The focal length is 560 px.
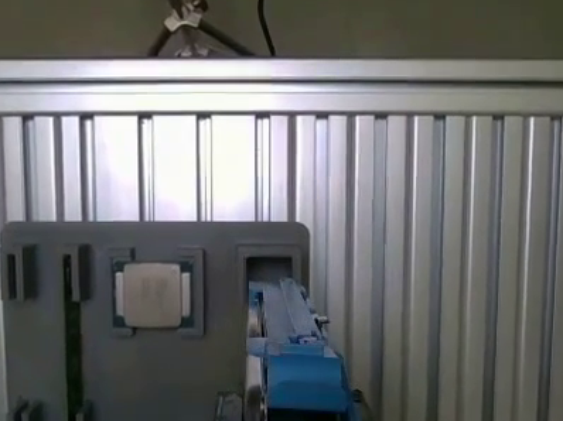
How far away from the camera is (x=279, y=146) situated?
375 millimetres

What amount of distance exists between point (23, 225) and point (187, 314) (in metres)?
0.12

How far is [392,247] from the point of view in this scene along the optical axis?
38.0 centimetres

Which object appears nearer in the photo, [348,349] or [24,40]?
[348,349]

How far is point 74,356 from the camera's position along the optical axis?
1.160 ft

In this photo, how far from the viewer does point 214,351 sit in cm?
36.8

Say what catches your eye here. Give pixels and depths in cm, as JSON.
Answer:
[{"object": "tray", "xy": [53, 358], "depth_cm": 36.3}, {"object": "disk", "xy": [299, 393], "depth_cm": 13.1}]

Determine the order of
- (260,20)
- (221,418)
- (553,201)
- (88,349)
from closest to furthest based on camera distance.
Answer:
(221,418) < (88,349) < (553,201) < (260,20)

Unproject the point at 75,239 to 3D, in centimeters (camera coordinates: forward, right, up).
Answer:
(36.0, -13.6, -1.9)

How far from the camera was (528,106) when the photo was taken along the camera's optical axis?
1.262 feet

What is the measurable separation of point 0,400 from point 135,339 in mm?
107

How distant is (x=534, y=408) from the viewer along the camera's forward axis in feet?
1.27

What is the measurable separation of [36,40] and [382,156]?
1.00m

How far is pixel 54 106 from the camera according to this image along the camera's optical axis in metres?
0.37

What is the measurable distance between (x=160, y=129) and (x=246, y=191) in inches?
2.77

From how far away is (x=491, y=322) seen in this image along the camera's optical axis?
15.33 inches

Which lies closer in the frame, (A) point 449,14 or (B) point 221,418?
(B) point 221,418

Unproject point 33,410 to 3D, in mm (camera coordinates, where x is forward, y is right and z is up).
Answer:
(351, -164, -132)
